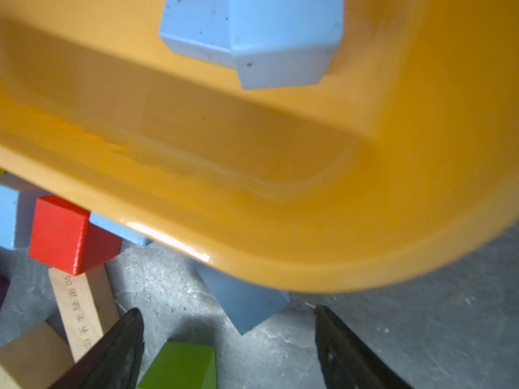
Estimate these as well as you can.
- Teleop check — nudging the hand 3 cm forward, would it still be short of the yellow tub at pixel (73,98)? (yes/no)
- Yes.
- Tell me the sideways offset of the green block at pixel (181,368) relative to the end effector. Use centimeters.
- My estimate is 2.4 cm left.
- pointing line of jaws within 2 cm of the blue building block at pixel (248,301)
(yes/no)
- Yes.
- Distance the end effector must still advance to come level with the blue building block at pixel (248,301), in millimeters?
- Estimated 7 mm.
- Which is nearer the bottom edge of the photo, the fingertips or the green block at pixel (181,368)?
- The green block at pixel (181,368) is nearer the bottom of the photo than the fingertips.
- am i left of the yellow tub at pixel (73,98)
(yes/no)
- No.
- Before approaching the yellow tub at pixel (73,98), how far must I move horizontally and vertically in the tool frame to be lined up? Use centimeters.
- It's 8.9 cm left and 7.8 cm up in the gripper's frame.
